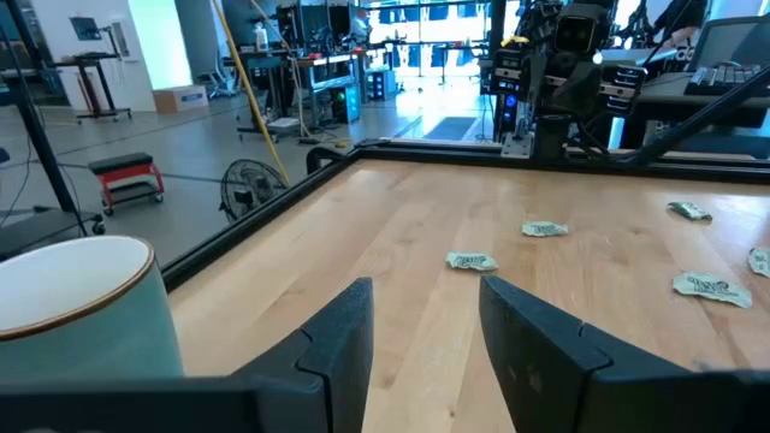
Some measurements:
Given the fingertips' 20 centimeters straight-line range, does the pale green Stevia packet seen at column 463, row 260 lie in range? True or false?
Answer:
false
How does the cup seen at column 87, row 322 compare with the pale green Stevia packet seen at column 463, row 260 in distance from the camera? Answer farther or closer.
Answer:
closer
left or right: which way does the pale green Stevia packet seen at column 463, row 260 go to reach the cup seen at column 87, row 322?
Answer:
left
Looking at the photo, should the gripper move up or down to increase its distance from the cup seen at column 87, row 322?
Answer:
up
